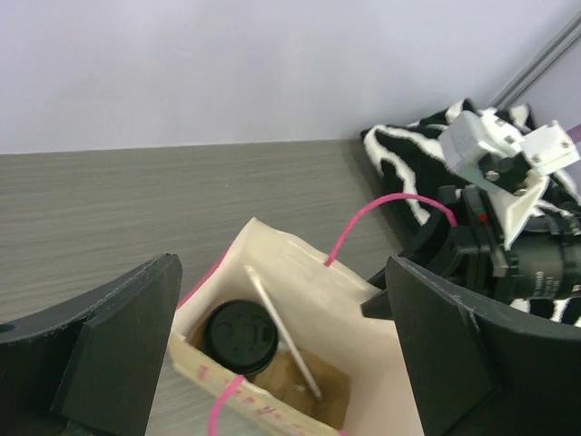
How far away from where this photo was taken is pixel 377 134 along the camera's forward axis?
706mm

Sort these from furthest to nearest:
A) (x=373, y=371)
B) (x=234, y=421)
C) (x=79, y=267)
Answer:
(x=79, y=267) > (x=234, y=421) > (x=373, y=371)

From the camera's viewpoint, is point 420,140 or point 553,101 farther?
point 553,101

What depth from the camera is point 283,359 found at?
19.28 inches

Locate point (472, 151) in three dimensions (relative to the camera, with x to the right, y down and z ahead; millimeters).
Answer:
(99, -37, 193)

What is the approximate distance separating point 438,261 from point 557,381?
198 millimetres

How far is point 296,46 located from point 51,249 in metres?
0.464

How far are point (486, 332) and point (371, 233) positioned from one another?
604 mm

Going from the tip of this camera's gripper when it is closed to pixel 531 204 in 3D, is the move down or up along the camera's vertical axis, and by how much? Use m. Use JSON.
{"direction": "up", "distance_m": 0.027}

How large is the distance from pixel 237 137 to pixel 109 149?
224mm

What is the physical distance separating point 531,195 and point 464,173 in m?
0.039

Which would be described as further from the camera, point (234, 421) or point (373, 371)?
point (234, 421)

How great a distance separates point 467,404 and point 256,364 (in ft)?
1.085

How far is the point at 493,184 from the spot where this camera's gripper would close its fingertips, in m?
0.136

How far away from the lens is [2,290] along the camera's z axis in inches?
17.97

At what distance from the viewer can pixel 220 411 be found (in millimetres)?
454

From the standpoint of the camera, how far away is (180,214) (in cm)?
58.2

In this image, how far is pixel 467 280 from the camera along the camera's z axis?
0.231 metres

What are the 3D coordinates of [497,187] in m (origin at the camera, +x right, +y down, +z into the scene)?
(0.118, -0.019, 0.202)

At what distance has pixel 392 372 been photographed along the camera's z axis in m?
0.360

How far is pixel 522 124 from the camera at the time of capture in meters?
0.733

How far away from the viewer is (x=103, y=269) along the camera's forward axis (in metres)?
0.505

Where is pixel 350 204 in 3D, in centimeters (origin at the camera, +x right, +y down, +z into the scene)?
(11.5, -2.9, 69.4)

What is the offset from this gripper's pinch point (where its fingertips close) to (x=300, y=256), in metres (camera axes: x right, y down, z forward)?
(0.012, 0.014, 0.167)

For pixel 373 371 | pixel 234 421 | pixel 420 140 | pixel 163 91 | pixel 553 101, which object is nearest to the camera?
pixel 373 371

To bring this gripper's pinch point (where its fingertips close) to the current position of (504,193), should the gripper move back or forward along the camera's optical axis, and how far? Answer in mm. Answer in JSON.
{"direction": "forward", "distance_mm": 60}

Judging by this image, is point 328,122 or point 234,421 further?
point 328,122
